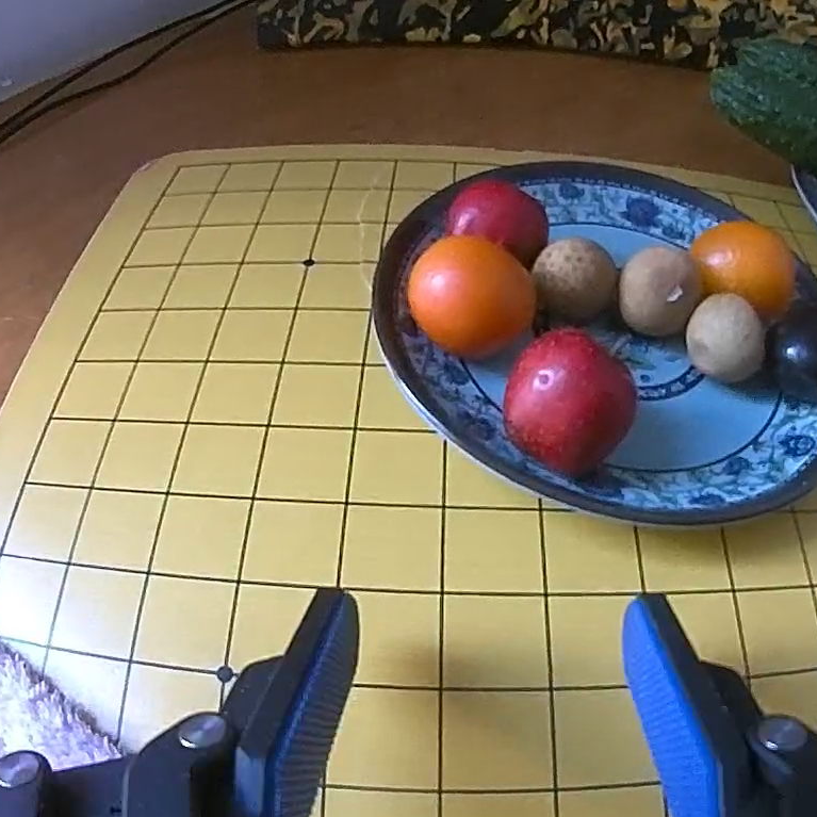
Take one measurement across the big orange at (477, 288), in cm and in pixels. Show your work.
True size: about 3.0 cm
Opposite edges: (429, 337), (511, 255)
Apparent size = sqrt((511 - 429)^2 + (337 - 255)^2) = 116 px
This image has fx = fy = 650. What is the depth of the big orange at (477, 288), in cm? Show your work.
Distance from the camera = focal length * true size / apparent size = 650 * 3.0 / 116 = 16.8 cm
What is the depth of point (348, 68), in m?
0.314
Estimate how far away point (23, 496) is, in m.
0.147
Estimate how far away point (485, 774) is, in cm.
12.2
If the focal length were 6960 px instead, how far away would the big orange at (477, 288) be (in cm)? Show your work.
Distance from the camera = focal length * true size / apparent size = 6960 * 3.0 / 116 = 180.0 cm
